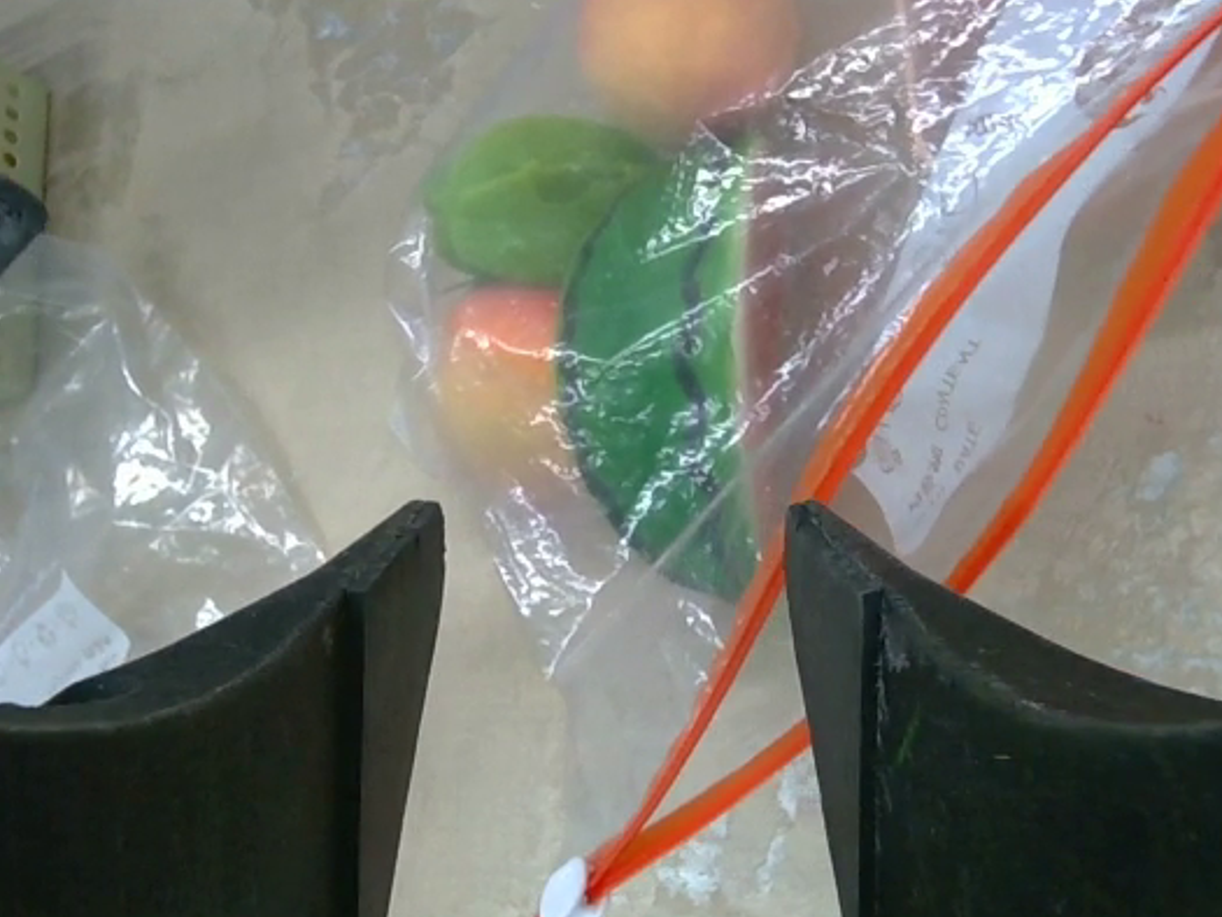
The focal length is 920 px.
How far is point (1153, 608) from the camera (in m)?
0.26
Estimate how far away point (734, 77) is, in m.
0.28
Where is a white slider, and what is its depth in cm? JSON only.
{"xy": [566, 901], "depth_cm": 20.2}
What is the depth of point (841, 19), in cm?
33.1
